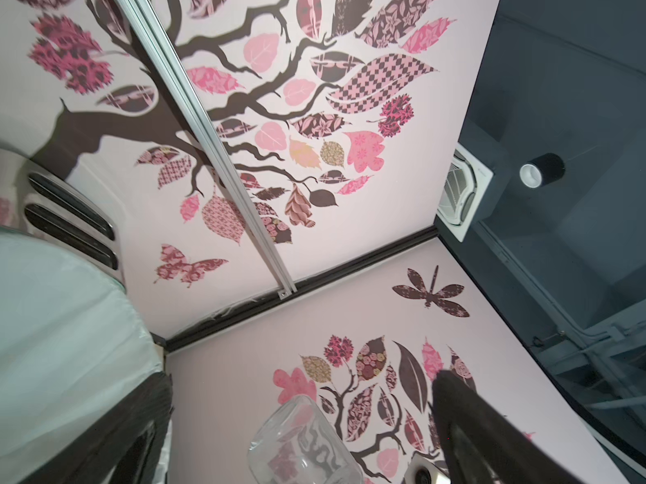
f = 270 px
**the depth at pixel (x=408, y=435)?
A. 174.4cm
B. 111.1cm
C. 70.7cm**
C

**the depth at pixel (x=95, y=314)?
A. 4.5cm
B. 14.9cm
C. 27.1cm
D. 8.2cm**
C

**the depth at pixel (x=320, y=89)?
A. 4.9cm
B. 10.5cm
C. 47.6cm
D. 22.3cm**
C

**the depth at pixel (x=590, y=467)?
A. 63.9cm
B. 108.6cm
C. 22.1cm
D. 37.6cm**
A

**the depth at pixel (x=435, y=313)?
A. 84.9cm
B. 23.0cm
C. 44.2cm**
A

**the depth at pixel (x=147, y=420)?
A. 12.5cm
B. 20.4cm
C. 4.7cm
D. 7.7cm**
D

